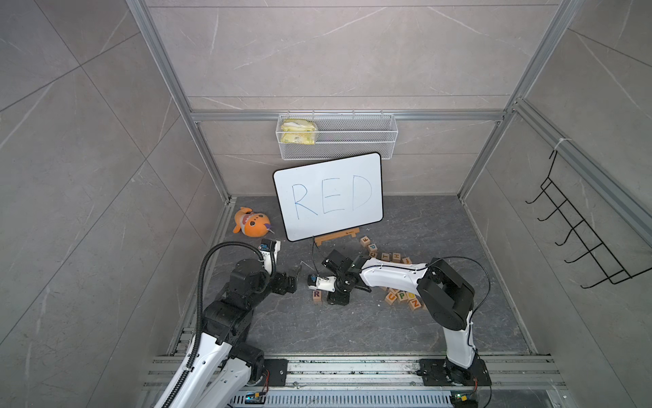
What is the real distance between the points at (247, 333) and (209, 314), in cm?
37.7
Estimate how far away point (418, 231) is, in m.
1.103
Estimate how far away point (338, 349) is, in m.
0.796
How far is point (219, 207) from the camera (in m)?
1.254
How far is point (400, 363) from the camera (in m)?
0.777
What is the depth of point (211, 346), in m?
0.466
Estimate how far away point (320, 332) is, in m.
0.831
